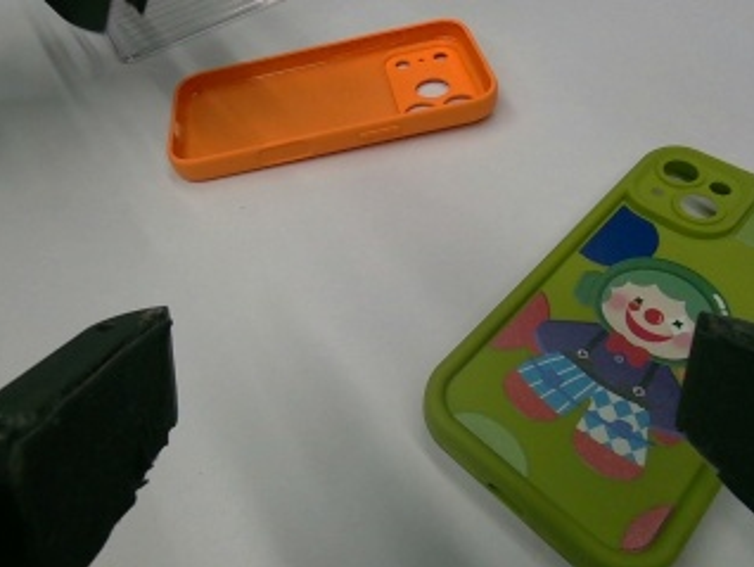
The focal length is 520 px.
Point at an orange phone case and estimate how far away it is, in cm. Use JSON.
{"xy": [335, 96], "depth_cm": 25.9}
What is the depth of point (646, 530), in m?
0.125
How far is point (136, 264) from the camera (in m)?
0.210
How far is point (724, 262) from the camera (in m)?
0.169
